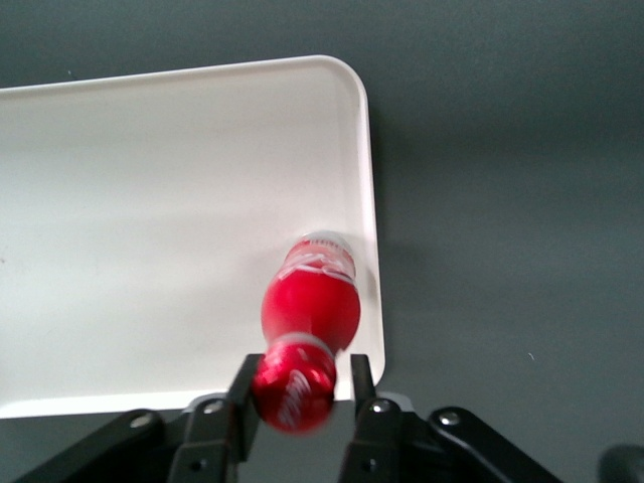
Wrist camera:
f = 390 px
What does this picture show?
It shows a black robot gripper at a red bottle near the corner of a white tray on a dark grey surface.
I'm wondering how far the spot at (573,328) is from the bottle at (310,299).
I'd say 26.2 centimeters.
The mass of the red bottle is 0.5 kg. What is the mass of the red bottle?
The red bottle has a mass of 0.5 kg.
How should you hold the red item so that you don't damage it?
Gently, without squeezing too hard.
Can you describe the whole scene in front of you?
A white tray with rounded corners lies on a dark grey surface. A small red bottle with white lettering is near the tray's corner, with its capped end between my black gripper fingers. The rest of the surface around the tray is mostly bare.
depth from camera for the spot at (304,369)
12.3 centimeters, roughly.
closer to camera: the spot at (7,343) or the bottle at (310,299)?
It looks like the bottle at (310,299) is nearer.
